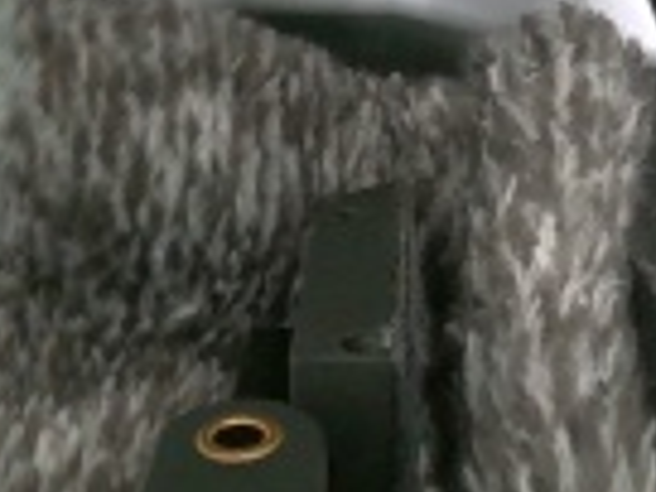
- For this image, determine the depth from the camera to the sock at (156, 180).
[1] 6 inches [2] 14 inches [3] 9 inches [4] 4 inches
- [4] 4 inches
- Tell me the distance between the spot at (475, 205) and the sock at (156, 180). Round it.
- 1 inch
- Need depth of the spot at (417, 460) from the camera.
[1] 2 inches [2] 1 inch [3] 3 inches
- [3] 3 inches
